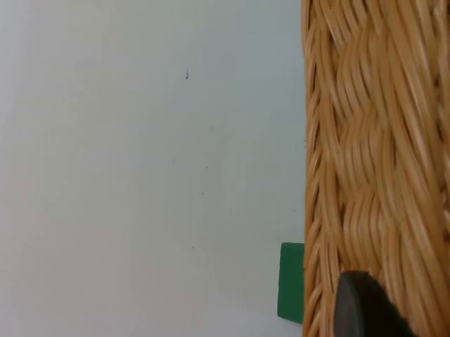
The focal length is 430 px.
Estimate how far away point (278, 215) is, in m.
0.311
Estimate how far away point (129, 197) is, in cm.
25.6
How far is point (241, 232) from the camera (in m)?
0.294
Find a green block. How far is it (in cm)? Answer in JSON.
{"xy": [290, 280], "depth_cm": 27.1}
